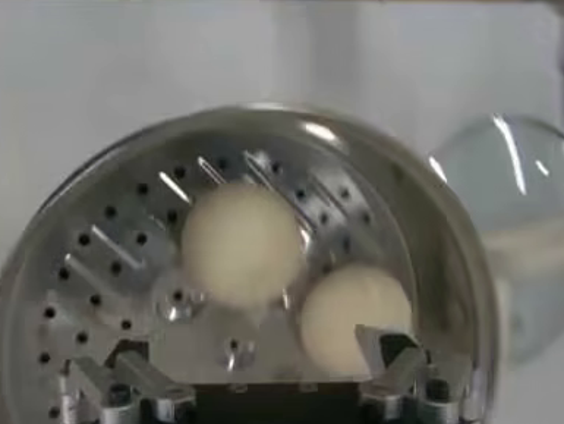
Looking through the camera, pixel (444, 206) is about 27.2 centimetres away.
The camera sees pixel (279, 175) at a depth of 31.7 centimetres.
Measured in 3D, the distance from pixel (279, 175) to pixel (444, 206) is 10.3 centimetres.
The depth at pixel (393, 188) is 31.3 centimetres.
